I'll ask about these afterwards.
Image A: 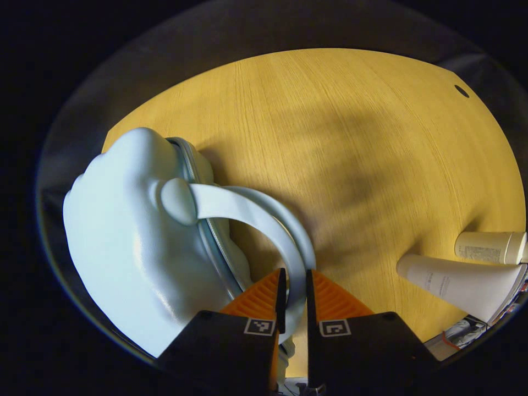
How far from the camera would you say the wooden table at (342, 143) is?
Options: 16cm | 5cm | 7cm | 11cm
16cm
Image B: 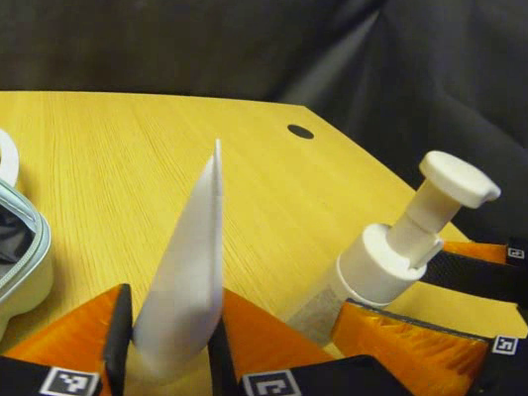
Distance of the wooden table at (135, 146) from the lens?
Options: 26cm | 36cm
36cm
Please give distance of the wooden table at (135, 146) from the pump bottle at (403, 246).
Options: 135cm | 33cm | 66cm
33cm
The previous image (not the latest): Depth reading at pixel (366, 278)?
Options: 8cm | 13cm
13cm
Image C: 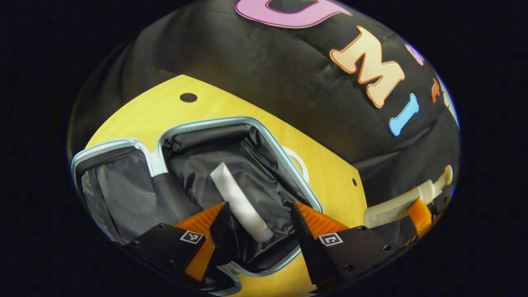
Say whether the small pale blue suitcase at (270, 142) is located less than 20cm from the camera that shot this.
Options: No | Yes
No
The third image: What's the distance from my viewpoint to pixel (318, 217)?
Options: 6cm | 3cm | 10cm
10cm
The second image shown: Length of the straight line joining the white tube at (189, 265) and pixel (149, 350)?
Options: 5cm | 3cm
5cm
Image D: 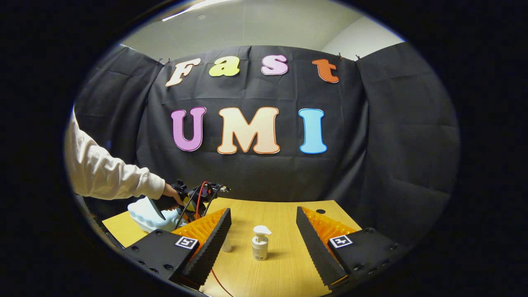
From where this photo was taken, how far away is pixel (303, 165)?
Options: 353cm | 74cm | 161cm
74cm
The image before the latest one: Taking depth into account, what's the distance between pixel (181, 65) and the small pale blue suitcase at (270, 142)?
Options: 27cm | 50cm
50cm
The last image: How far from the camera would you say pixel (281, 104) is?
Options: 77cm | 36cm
77cm
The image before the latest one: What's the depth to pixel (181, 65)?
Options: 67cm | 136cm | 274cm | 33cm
33cm
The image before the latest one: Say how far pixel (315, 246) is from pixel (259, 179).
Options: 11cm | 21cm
21cm
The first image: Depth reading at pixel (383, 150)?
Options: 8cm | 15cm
15cm
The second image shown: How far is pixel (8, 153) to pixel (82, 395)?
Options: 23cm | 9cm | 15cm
23cm
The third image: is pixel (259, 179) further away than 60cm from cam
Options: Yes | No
No
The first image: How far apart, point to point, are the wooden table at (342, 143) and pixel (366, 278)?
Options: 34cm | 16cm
16cm
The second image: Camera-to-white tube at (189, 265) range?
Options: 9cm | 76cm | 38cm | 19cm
9cm
